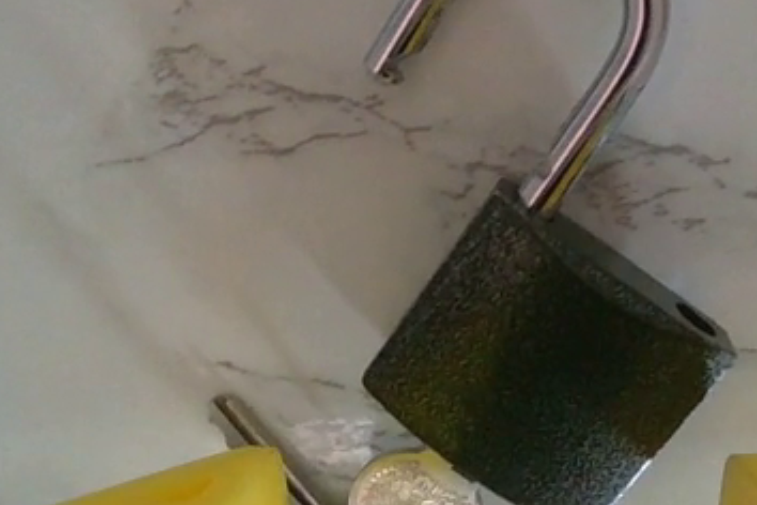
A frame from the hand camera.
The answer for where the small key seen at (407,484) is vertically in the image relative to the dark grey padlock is down.
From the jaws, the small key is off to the left as seen in the photo.
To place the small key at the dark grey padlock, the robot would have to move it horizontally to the right in the image.
